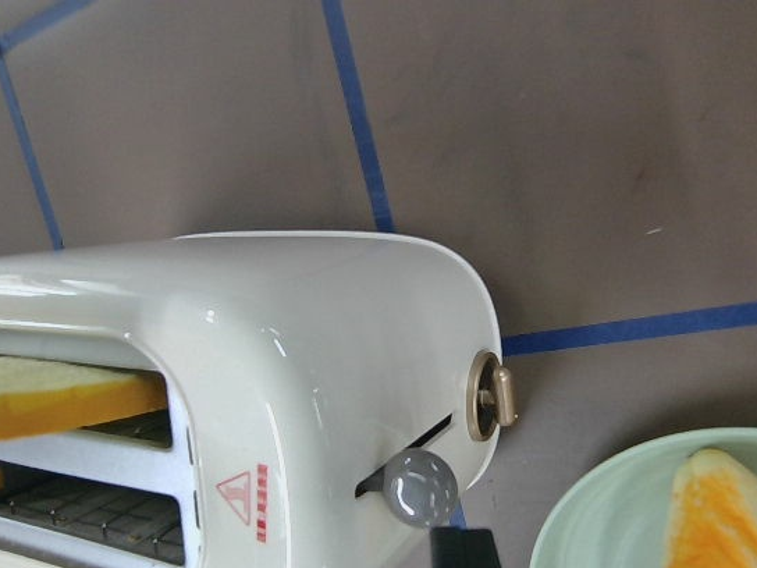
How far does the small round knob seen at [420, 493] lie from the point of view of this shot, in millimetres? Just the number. 188
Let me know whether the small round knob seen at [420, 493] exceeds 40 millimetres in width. Nope.
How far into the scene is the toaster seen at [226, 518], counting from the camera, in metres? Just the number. 0.196
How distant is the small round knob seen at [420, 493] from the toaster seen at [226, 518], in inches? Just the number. 2.4
